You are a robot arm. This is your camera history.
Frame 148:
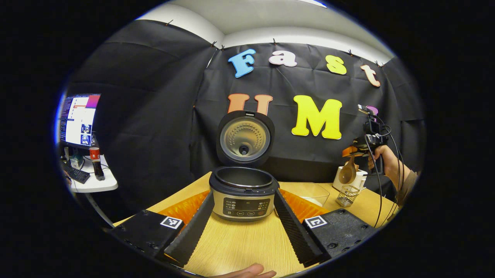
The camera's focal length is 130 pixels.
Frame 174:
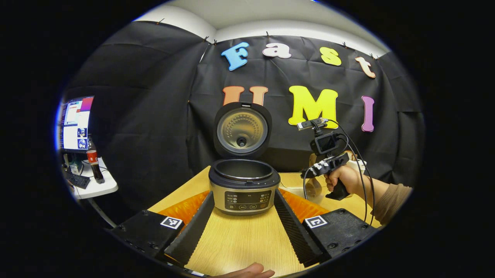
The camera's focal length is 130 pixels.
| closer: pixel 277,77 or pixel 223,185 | pixel 223,185 |
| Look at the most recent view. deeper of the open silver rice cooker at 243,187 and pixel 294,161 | pixel 294,161 |
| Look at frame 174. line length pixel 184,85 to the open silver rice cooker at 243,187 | 89.3 cm |
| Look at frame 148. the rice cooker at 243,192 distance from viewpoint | 25.9 cm |
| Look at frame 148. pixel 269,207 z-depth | 27.6 cm |
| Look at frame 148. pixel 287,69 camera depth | 69.4 cm |
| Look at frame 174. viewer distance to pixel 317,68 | 58.5 cm |
